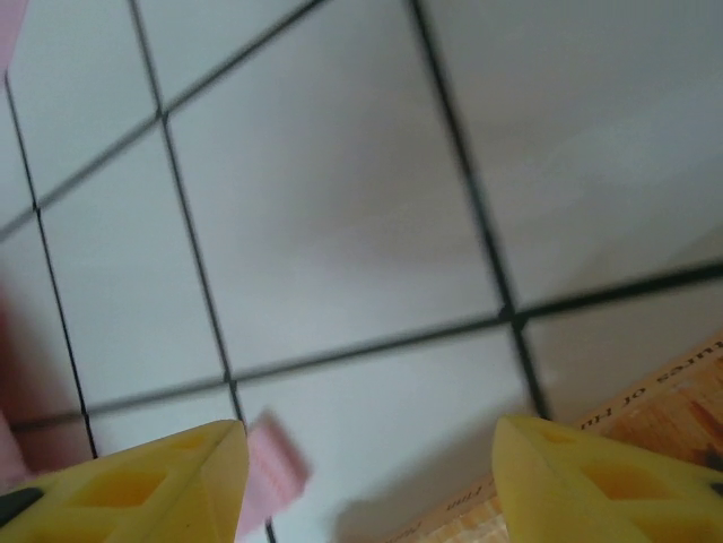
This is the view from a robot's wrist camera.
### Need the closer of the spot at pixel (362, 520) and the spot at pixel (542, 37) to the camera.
the spot at pixel (542, 37)

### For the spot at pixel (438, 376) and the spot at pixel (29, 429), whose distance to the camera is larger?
the spot at pixel (29, 429)

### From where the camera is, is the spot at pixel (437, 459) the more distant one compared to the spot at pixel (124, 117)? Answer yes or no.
no

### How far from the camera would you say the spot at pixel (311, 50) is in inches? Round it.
5 inches

